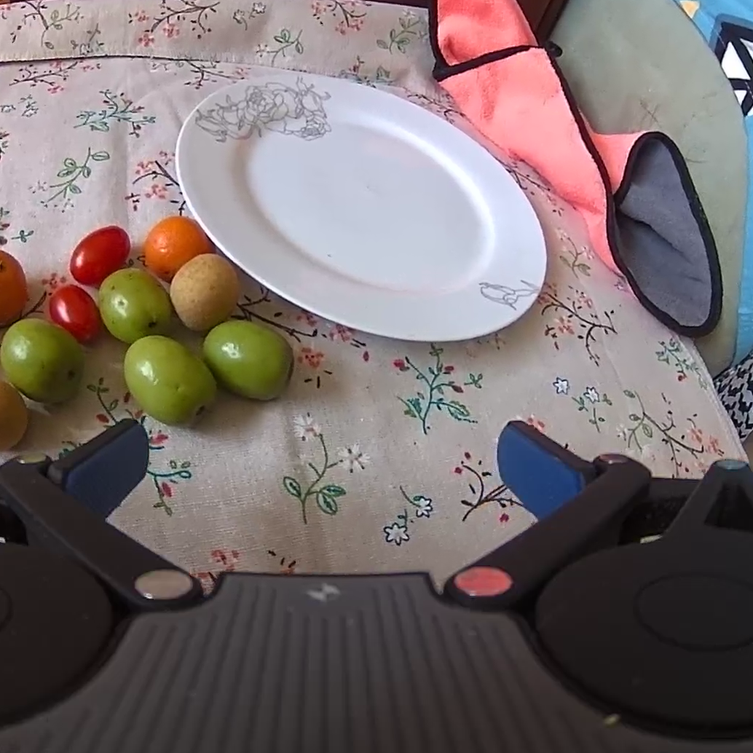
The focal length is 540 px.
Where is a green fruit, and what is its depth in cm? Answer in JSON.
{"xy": [170, 381], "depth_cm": 17.7}
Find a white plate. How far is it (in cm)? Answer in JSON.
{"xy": [352, 200], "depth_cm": 28.0}
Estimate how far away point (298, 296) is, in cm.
21.3
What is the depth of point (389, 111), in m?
0.337
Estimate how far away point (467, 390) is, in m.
0.233
